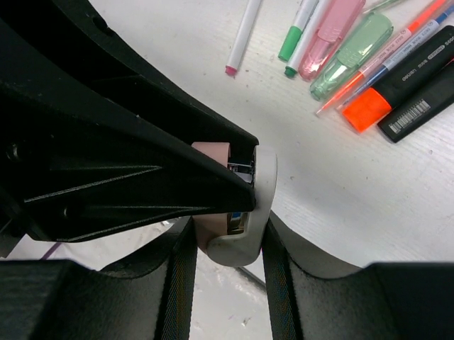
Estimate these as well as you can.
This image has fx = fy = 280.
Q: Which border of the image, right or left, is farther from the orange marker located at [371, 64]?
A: left
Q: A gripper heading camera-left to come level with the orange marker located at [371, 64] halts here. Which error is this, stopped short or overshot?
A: overshot
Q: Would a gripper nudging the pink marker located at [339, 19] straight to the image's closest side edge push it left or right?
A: right
